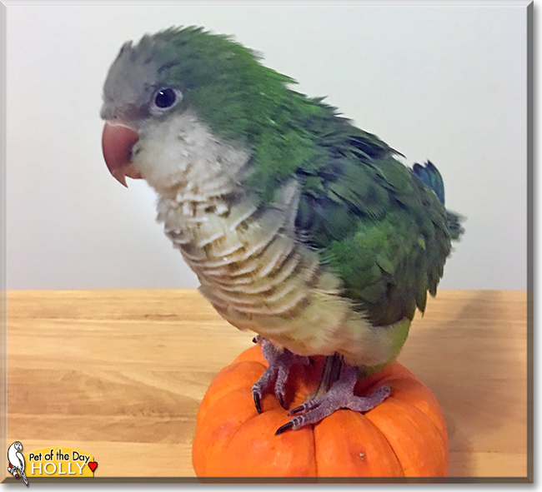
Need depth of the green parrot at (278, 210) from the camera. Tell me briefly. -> Its depth is about 0.223 metres.
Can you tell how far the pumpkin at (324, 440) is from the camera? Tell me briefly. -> 0.251 metres, roughly.
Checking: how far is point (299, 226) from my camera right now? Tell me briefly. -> The camera is 0.225 metres from point (299, 226).
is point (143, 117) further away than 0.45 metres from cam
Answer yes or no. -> No
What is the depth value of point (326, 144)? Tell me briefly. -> Looks like 0.231 metres.
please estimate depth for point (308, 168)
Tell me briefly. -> Maybe 0.226 metres.
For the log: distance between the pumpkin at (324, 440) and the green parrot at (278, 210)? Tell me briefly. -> ~0.085 metres
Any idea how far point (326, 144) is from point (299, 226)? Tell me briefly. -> It comes to 0.029 metres.
